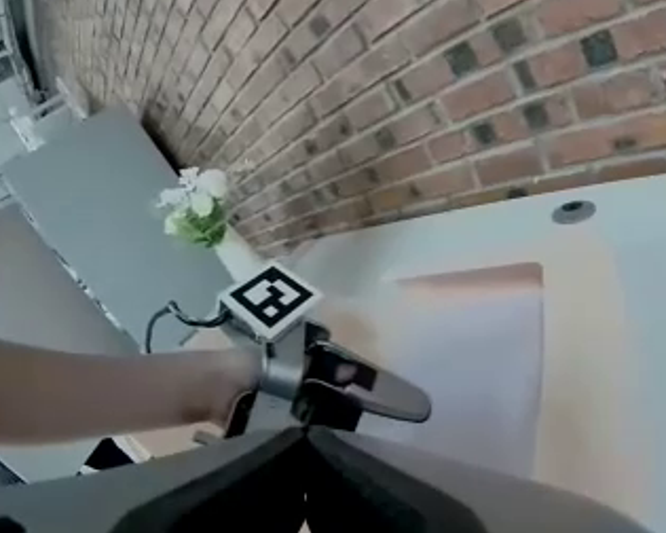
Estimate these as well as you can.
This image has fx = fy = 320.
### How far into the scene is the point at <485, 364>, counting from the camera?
27.2cm

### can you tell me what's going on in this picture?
a person's arm reaches in with a gripper-like device carrying a square marker, over a pale surface next to a brick wall, with some white flowers nearby.

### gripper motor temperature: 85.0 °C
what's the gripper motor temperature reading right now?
85.0 °C

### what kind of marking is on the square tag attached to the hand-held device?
it has a black and white blocky pattern, like a fiducial marker.

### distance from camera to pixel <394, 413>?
22.9cm

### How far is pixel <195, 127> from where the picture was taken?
94.1cm

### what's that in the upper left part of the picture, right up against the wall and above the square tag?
a bunch of white flowers

